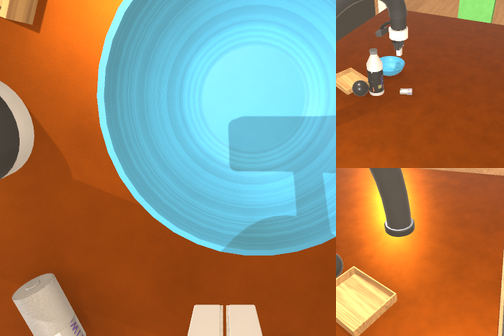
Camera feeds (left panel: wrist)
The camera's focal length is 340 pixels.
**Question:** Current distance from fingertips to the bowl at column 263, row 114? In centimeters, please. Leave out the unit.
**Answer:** 12.2

